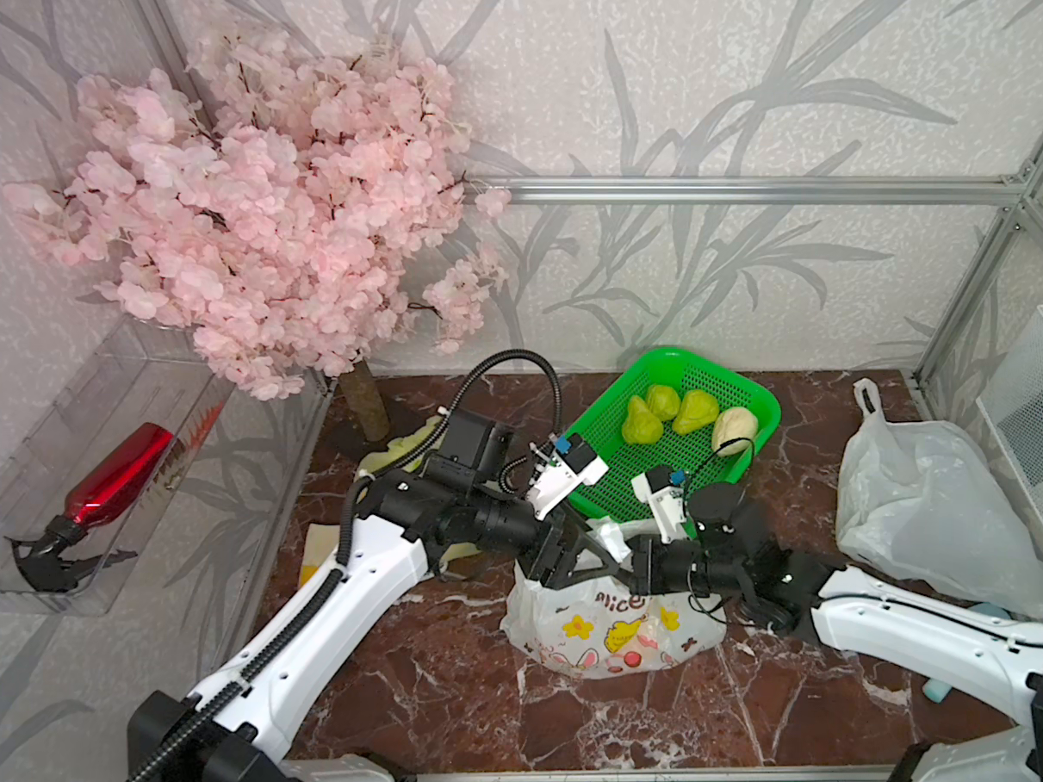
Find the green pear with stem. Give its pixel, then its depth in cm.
(640, 427), 107.1 cm
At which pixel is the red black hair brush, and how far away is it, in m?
(45, 560), 0.596 m
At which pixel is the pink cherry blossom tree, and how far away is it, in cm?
(290, 213), 73.2 cm
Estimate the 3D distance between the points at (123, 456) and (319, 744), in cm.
43.0
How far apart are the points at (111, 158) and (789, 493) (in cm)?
98.6
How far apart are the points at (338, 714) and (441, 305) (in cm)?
55.7
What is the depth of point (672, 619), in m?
0.793
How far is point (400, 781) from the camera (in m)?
0.651
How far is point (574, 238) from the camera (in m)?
1.054
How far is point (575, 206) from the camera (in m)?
1.011
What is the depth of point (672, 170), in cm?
96.9
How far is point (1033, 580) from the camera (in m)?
0.901
